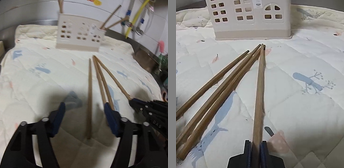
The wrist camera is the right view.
Which object lies further away from the lens, the quilted mat @ column 336, row 114 or the spot at column 235, row 76?
=> the spot at column 235, row 76
What distance is the spot at column 278, row 149 from the camera at (cm)? A rough figure will do. Write numbers in words.
=> twelve centimetres
Is the spot at column 259, row 90 nearer the camera than the spot at column 246, row 134, or is it the reverse?
=> the spot at column 246, row 134
Along the viewing direction, how far away is the spot at column 338, row 52 (cm)? A rough figure will do. Write numbers in words.
=> twenty-six centimetres
Is the spot at column 225, row 146 nearer the camera than the spot at column 310, row 24 is? (yes/no)
=> yes
